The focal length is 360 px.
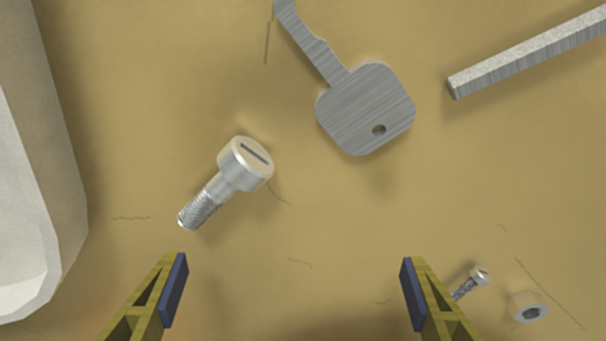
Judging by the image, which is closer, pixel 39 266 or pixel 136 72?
pixel 136 72

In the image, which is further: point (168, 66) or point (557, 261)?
point (557, 261)

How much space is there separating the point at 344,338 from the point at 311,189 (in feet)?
0.303

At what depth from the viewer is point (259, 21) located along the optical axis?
0.087 m

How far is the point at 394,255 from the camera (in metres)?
0.137

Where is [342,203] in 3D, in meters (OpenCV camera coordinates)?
(0.013, 0.011, 0.121)

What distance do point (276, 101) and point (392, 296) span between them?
0.101 metres

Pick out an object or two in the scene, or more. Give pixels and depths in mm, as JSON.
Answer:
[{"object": "bolt", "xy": [239, 170], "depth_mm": 94}, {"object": "key", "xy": [351, 92], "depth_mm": 95}, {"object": "nut", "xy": [525, 302], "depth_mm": 148}]

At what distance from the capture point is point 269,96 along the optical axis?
9.8cm

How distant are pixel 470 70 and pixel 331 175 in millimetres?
49

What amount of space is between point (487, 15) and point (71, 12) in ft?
0.327

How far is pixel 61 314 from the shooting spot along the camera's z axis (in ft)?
0.509

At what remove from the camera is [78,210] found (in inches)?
4.47

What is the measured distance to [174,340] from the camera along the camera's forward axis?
0.554 feet

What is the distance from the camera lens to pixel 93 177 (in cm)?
11.3

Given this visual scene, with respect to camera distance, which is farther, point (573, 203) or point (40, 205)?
point (573, 203)

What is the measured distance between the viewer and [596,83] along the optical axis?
0.098 metres

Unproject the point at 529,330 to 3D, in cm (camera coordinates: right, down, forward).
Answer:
(10.7, 7.6, 17.0)
